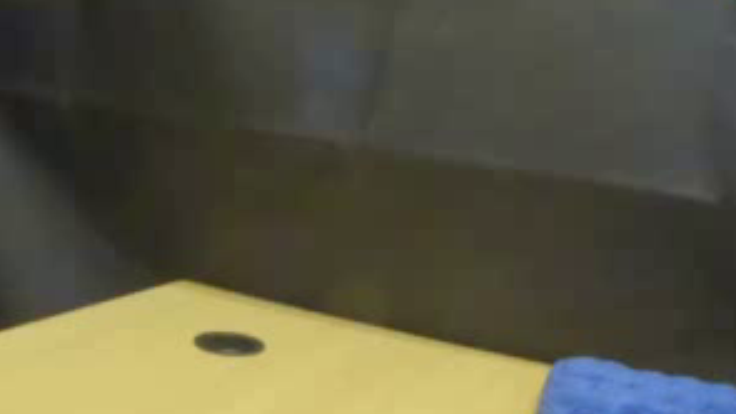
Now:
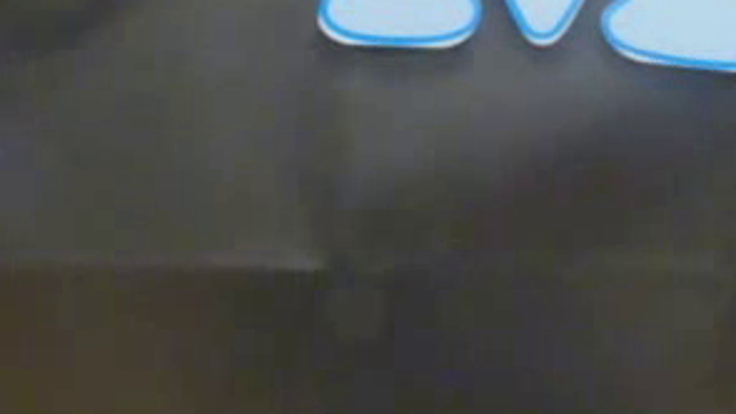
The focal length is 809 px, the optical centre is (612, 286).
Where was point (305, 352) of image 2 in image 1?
[685, 275]
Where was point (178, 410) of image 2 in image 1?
[549, 309]
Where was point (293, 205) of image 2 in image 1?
[699, 146]
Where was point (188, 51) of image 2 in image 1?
out of view
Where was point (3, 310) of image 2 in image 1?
[401, 198]
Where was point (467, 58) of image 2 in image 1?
out of view
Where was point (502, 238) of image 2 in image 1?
out of view
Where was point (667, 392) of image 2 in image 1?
out of view
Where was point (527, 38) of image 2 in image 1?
out of view
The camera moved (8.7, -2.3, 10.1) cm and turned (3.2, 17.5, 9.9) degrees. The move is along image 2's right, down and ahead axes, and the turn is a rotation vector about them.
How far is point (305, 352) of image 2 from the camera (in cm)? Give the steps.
Match in image 1: (685, 275)
Lens distortion: too large to triangulate
Depth ≈ 59.5 cm
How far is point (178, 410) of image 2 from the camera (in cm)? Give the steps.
Match in image 1: (549, 309)
Lens distortion: too large to triangulate
Depth ≈ 57.3 cm
